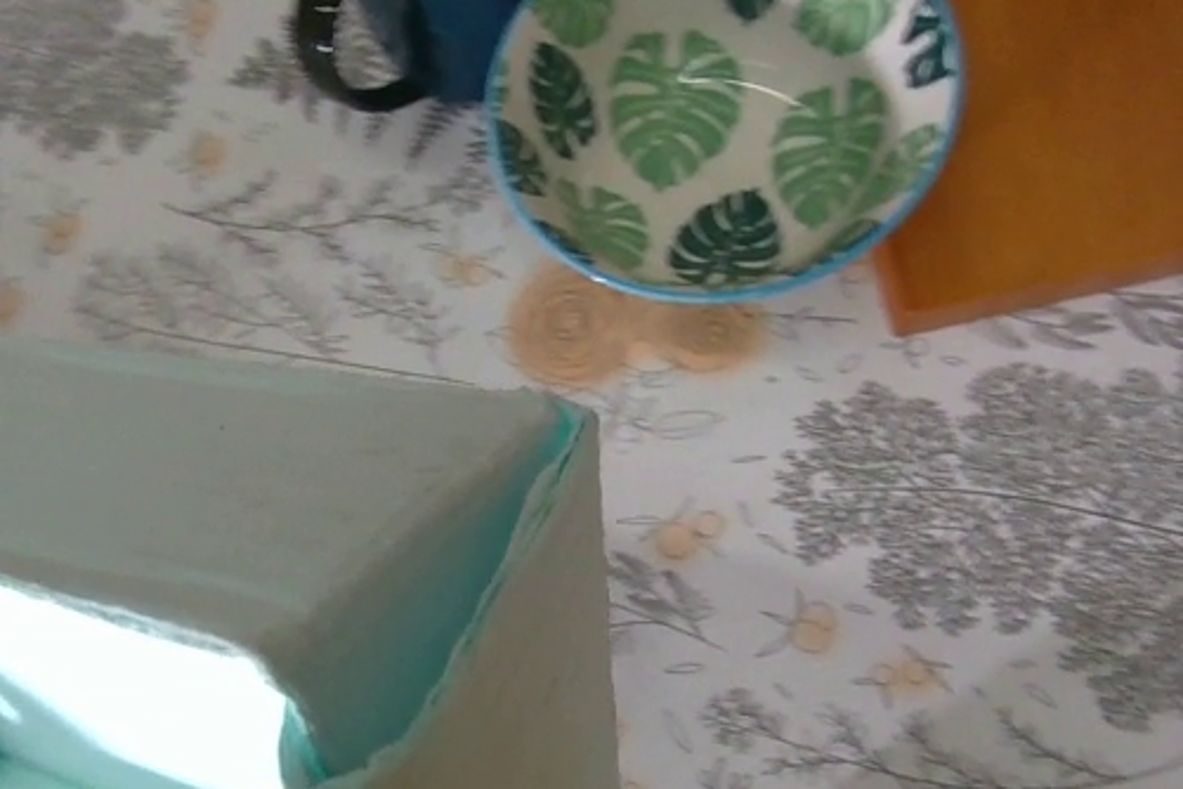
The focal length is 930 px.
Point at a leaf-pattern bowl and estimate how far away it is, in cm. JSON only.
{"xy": [711, 135], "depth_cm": 29.0}
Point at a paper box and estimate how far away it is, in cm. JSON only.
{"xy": [381, 537], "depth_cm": 6.6}
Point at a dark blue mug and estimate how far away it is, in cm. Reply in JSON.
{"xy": [440, 22], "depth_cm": 27.2}
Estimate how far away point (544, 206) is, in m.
0.258
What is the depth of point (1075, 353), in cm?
26.8
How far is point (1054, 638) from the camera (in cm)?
25.7
